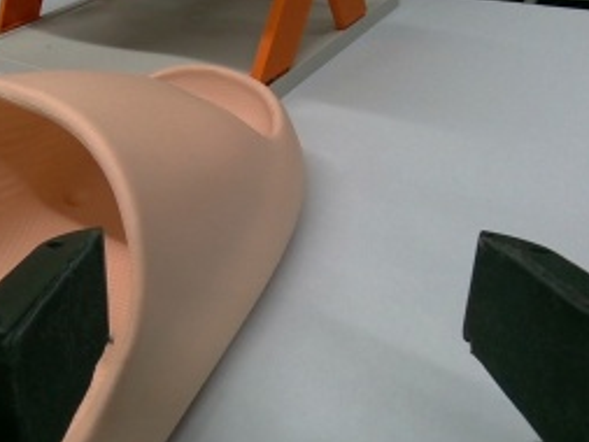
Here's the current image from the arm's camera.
Looking at this photo, what's the depth of the strap arch at (210,161)?
A) 10.6 inches B) 6.0 inches C) 33.6 inches D) 18.9 inches
B) 6.0 inches
How far away from the viewer does point (52,159) sit?
A) 3.6 inches B) 7.3 inches
B) 7.3 inches
Can you see whether point (522,429) or point (271,212) is farther from the camera?
A) point (522,429) B) point (271,212)
B) point (271,212)
Of the two, point (401,247) and point (220,147), which is closest to the camera?
A) point (401,247) B) point (220,147)
B) point (220,147)
depth of point (483,412)
A) 5.8 inches B) 2.8 inches
A) 5.8 inches
